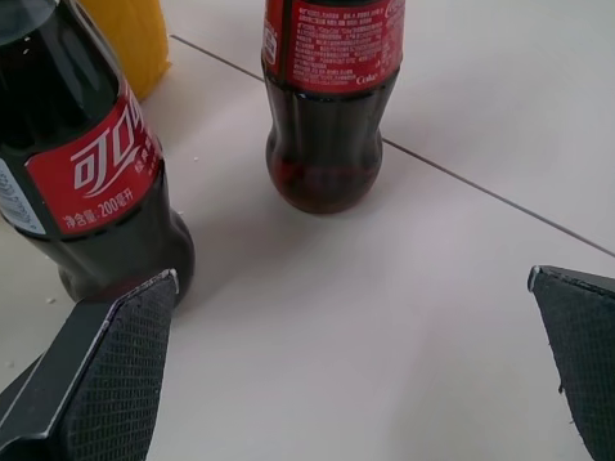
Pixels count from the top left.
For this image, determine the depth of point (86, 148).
Maybe 0.136 m.

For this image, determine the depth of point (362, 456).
Somewhere near 0.203 m.

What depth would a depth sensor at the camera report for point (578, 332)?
Point (578, 332) sits about 0.087 m away.

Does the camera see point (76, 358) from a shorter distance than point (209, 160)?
yes

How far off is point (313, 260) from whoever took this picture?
It's about 0.255 m away.

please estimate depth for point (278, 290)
Maybe 0.245 m.

